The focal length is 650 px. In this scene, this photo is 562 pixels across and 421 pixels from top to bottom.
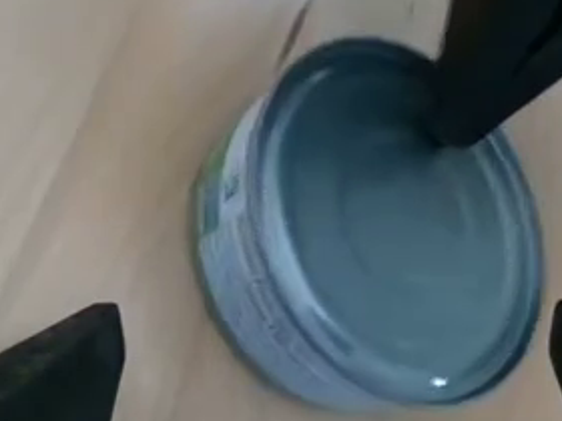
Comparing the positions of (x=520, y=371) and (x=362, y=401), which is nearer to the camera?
(x=362, y=401)

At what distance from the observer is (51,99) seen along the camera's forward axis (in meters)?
0.14

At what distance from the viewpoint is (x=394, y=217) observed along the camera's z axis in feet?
0.47

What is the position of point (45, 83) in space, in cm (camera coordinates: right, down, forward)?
(-5.2, -2.8, 14.3)

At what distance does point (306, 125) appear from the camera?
13.6cm

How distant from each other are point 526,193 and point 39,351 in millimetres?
123

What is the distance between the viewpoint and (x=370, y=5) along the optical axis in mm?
209

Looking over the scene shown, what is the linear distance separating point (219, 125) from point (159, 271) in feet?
0.14

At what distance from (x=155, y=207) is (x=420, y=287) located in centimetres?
6.1

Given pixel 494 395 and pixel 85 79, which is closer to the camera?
pixel 85 79

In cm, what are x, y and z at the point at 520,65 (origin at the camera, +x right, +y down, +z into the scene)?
(5.4, -3.3, 14.9)

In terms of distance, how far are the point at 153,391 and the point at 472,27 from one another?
0.11 metres

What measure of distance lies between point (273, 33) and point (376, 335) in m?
0.10

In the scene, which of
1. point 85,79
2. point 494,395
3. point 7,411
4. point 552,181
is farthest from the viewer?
point 552,181

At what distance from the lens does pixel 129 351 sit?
0.448ft

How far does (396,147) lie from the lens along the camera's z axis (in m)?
0.15

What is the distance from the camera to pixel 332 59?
0.471 ft

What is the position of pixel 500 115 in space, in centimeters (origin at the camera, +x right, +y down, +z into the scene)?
(5.1, -2.2, 15.4)

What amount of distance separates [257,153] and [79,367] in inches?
2.20

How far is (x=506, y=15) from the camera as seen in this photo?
143mm

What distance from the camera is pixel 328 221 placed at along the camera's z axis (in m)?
0.13

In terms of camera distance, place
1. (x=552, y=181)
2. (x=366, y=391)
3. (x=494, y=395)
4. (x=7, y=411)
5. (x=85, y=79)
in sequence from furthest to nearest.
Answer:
(x=552, y=181) > (x=494, y=395) > (x=85, y=79) > (x=366, y=391) > (x=7, y=411)

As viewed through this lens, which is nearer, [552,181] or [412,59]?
[412,59]
